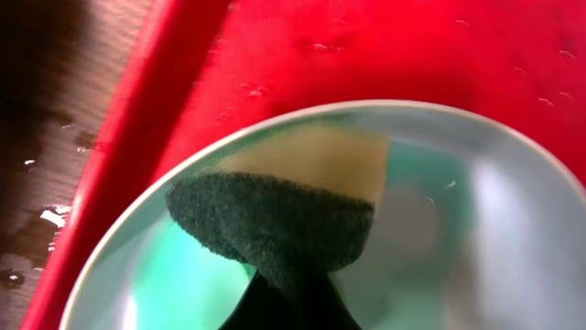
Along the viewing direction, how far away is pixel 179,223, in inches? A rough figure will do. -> 4 in from the camera.
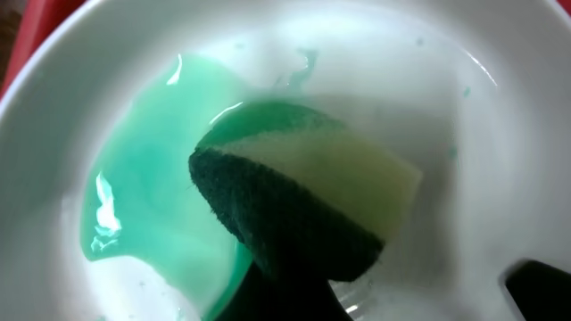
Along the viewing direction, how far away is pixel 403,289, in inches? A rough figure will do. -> 4 in from the camera.
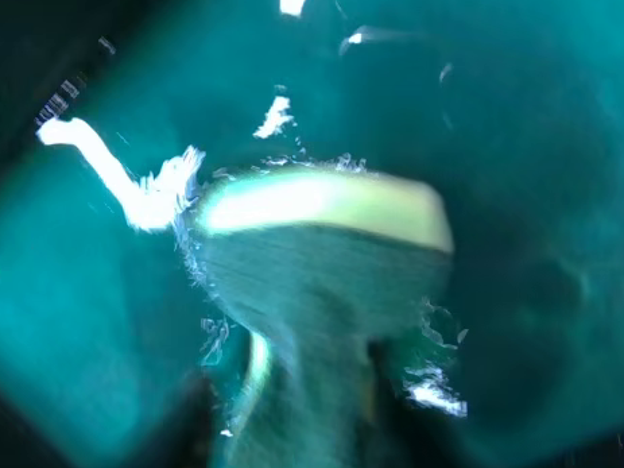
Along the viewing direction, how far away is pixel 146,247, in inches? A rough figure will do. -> 5 in from the camera.
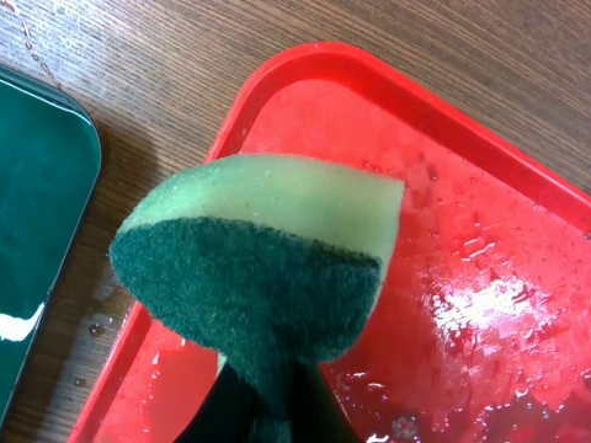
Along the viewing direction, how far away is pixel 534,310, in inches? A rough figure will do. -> 10 in from the camera.
